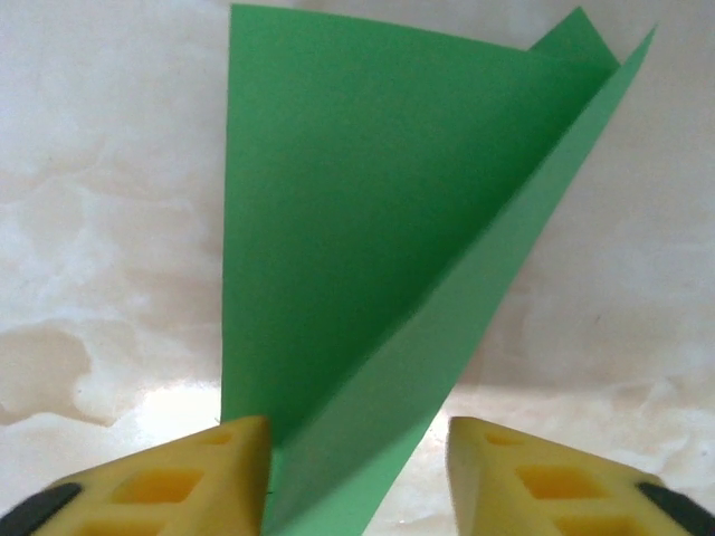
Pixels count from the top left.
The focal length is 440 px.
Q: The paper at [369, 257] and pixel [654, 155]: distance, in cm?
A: Around 6.7cm.
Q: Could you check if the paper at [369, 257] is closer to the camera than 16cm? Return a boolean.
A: True
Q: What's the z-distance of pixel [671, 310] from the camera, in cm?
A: Estimated at 10.4cm.
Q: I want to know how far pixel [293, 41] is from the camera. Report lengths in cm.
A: I'd estimate 8.9cm.
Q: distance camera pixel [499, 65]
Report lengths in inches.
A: Its depth is about 3.5in.
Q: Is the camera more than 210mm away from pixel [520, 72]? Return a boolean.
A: False
